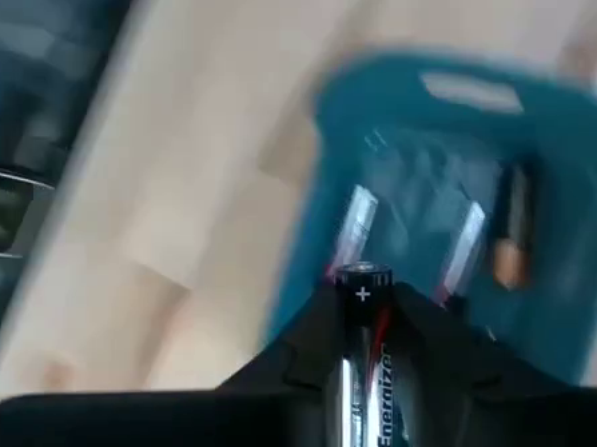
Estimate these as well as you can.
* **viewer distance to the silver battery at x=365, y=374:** 3.7 in
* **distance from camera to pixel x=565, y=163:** 6.2 in
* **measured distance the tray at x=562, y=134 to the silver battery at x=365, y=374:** 4.5 in
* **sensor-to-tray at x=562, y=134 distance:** 5.8 in
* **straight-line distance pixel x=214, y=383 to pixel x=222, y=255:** 2.5 in
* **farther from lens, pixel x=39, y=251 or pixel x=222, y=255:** Pixel x=39, y=251
